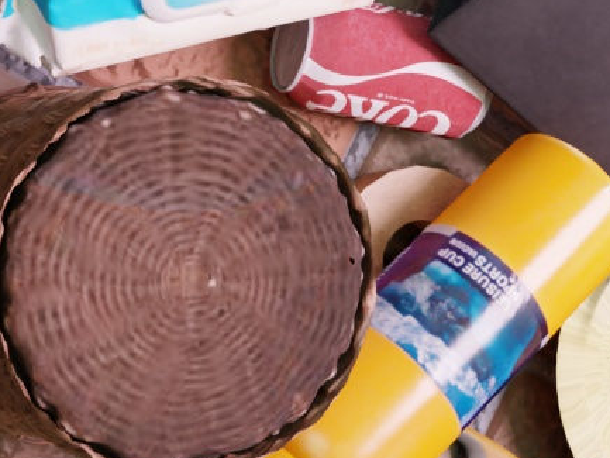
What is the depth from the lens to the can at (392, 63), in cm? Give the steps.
Opposite edges: (270, 52), (489, 97)
Physical size across the view ≈ 10.4 cm
Size in the image = sqrt((489 - 270)^2 + (97 - 52)^2) = 224 px
Focal length ≈ 1290 px
Depth = focal length * physical size / size in the image = 1290 * 10.4 / 224 = 59.9 cm
